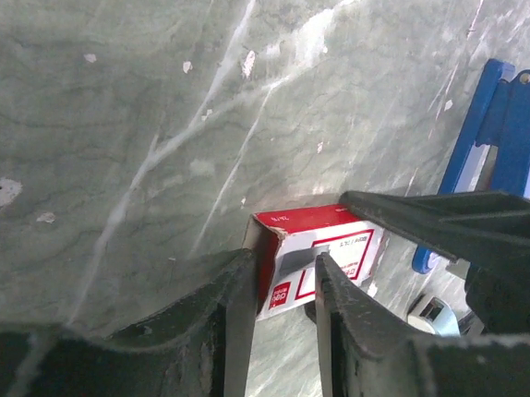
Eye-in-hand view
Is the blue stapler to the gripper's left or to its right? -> right
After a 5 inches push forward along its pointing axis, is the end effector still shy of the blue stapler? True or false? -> False.
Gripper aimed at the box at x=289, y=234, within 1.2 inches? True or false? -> True.
